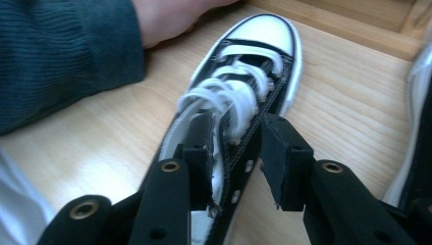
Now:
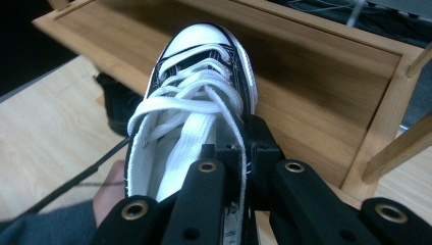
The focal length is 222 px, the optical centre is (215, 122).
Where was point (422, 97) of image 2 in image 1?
out of view
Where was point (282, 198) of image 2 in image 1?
on the gripper
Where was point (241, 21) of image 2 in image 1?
out of view
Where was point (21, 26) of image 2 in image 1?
out of view
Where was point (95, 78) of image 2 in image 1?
out of view
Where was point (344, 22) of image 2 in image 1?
out of view
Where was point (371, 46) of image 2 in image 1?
out of view
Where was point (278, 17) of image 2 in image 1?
out of view
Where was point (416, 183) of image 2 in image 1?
out of view
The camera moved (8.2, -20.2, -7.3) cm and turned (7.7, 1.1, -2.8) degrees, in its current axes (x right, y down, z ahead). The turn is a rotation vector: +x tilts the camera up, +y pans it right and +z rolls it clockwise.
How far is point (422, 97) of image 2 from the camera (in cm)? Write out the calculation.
Match in image 1: out of view, so can't triangulate
Estimated depth ≈ 119.0 cm
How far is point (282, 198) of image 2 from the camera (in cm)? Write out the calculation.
Match in image 1: it moves with the camera, so can't triangulate
Estimated depth ≈ 6.7 cm
